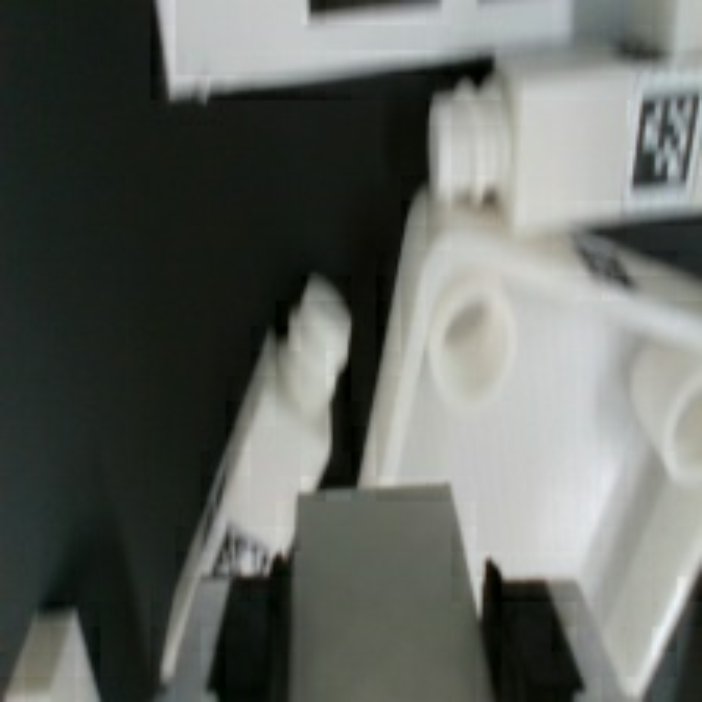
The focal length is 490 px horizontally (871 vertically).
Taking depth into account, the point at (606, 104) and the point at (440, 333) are 7 cm apart.
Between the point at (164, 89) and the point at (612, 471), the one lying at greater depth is the point at (612, 471).
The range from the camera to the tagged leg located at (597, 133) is 17 cm.
